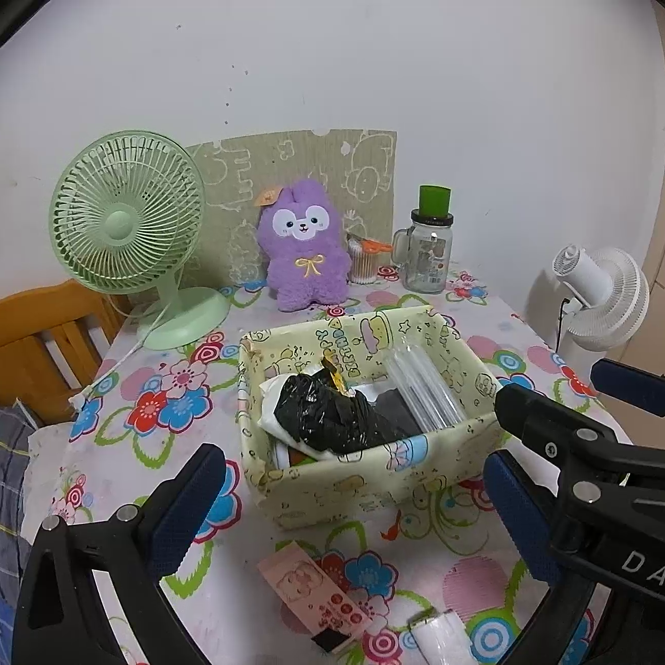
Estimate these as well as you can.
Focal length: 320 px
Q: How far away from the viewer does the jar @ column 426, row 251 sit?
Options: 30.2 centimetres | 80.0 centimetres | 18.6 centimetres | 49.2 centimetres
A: 49.2 centimetres
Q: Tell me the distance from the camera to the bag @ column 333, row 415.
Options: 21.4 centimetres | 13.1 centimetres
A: 21.4 centimetres
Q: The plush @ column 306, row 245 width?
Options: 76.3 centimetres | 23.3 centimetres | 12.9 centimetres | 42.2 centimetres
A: 12.9 centimetres
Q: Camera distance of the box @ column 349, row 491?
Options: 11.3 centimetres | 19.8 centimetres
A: 19.8 centimetres
